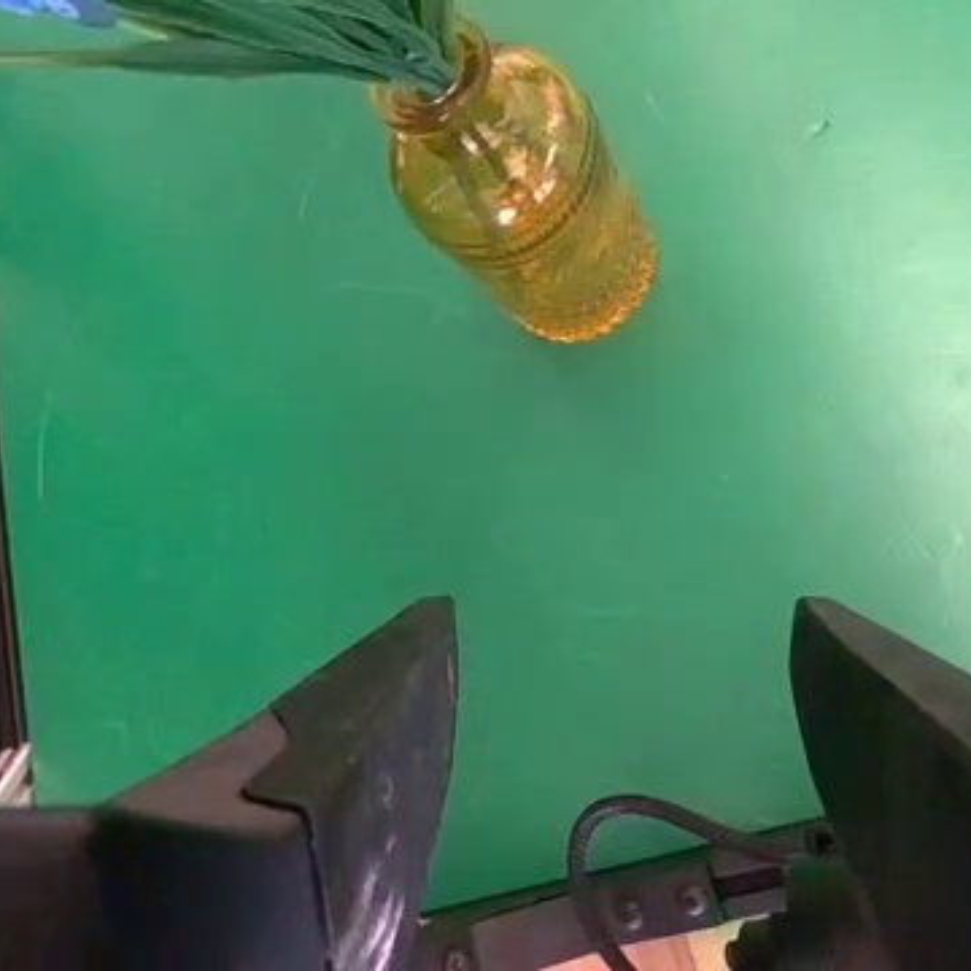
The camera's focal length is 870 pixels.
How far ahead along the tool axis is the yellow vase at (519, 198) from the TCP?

14.9 centimeters ahead.

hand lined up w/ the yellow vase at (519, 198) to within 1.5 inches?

No

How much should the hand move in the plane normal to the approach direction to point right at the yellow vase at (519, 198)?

You'd move 1.8 centimeters to the left and 4.7 centimeters up.

